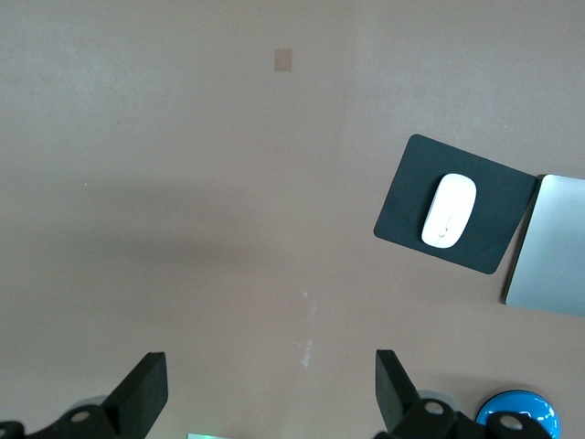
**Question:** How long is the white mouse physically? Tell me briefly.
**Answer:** 0.112m end to end.

